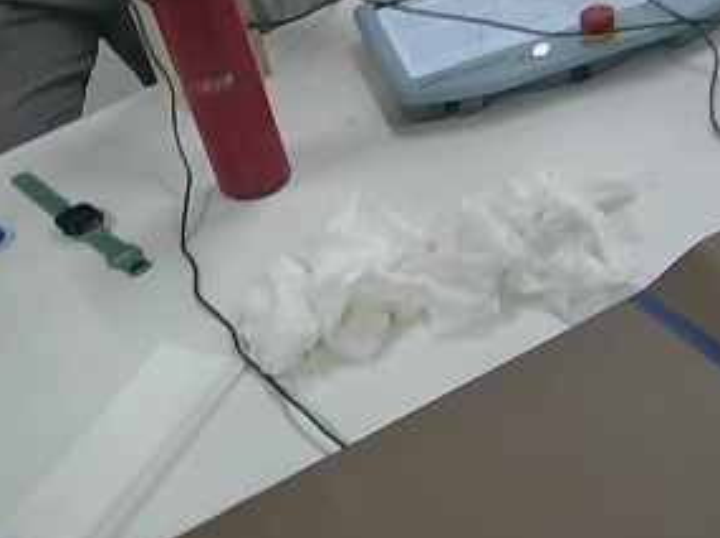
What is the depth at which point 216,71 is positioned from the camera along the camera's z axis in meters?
0.900

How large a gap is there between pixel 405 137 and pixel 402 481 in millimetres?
486

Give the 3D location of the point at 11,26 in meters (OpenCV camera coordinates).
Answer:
(-0.386, -0.269, 1.288)

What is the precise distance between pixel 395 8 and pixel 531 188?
1.117 feet

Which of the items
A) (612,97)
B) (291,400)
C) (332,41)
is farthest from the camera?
(332,41)

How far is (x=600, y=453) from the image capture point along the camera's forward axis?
21.10 inches

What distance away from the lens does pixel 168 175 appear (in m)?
1.034

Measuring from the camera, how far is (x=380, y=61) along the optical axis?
1.054 metres

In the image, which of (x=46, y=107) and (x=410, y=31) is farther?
(x=46, y=107)

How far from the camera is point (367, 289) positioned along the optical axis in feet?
2.595

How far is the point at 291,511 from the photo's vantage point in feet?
1.796

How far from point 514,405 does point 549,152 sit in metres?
0.385

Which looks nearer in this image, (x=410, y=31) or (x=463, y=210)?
(x=463, y=210)

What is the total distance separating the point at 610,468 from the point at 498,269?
0.275m

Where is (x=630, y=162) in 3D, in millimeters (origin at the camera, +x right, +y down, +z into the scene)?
(196, -77, 881)

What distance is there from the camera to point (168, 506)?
705 millimetres

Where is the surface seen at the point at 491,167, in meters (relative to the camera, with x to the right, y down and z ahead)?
(0.100, -0.077, 0.920)

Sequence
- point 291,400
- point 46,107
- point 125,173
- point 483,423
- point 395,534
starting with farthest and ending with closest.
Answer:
point 46,107 → point 125,173 → point 291,400 → point 483,423 → point 395,534

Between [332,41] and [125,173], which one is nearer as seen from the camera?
[125,173]

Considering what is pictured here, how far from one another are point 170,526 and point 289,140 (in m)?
0.440

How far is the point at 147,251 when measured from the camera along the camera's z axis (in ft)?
3.095

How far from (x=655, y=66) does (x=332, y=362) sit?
1.322 ft

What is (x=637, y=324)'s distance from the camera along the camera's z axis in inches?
23.49
